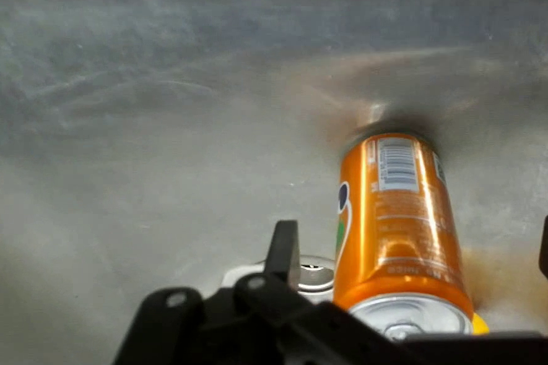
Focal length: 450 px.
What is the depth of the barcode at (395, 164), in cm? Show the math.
Real size ≈ 1.7 cm
Endpoints: (378, 165), (415, 164)
Size in the image = √((415 − 378)² + (165 − 164)²) = 37 px
Depth = focal length × real size ÷ size in the image = 450 × 1.7 ÷ 37 = 20.7 cm
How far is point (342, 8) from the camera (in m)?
0.197
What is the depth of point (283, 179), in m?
0.264
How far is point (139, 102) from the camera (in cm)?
23.0
